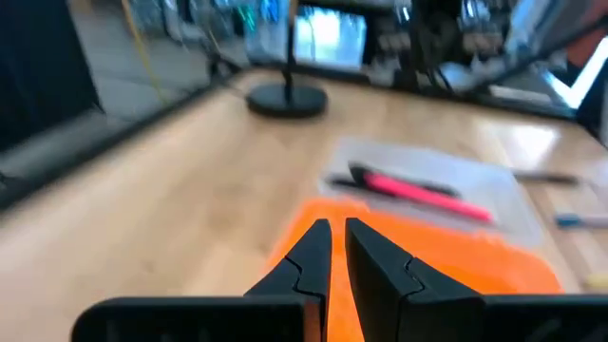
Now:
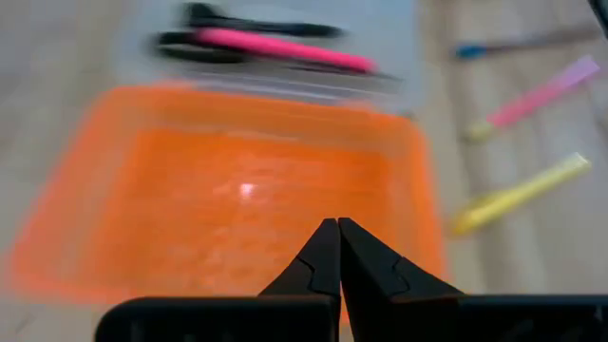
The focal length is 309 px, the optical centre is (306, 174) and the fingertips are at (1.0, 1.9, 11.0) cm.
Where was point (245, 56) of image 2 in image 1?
[396, 195]
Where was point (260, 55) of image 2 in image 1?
[407, 196]
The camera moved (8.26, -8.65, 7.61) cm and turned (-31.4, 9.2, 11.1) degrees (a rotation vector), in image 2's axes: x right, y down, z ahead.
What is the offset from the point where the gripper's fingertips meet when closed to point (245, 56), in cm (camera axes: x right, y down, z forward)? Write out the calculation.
Match in image 1: (396, 195)
Lens distortion: small
Corrected for the turn = (396, 195) rotated by (31.4, -9.2, -11.1) degrees = (336, 1)
Parallax in x = 336 - 245 = 91 px
Pixels from centre = 336 - 306 = 30 px
Depth = (focal length * move right - pixels from centre * move ahead) / parallax = (309 * 8.26 - 30 * 7.61) / 91 = (2552.34 - 228.3) / 91 = 2324.04 / 91 = 25.5 cm
Right of the camera = (x - centre x) * depth / focal length = (245 - 306) * 25.5 / 309 = -5.0 cm
Down from the camera = (y - centre y) * depth / focal length = (56 - 174) * 25.5 / 309 = -9.7 cm
Offset = (right, down, depth) - fingertips = (-5.0, -9.7, 25.5) - (1.0, 1.9, 11.0) = (-6.0, -11.6, 14.5) cm
Would closing now pinch that exact spot? no
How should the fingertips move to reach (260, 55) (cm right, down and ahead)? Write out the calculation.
Match in image 1: (407, 196)
Lens distortion: small
Corrected for the turn = (407, 196) rotated by (31.4, -9.2, -11.1) degrees = (348, 0)
Parallax in x = 348 - 260 = 88 px
Pixels from centre = 348 - 306 = 42 px
Depth = (focal length * move right - pixels from centre * move ahead) / parallax = (309 * 8.26 - 42 * 7.61) / 88 = (2552.34 - 319.62) / 88 = 2232.72 / 88 = 25.4 cm
Right of the camera = (x - centre x) * depth / focal length = (260 - 306) * 25.4 / 309 = -3.8 cm
Down from the camera = (y - centre y) * depth / focal length = (55 - 174) * 25.4 / 309 = -9.8 cm
Offset = (right, down, depth) - fingertips = (-3.8, -9.8, 25.4) - (1.0, 1.9, 11.0) = (-4.8, -11.7, 14.4) cm
Would closing now pinch that exact spot? no
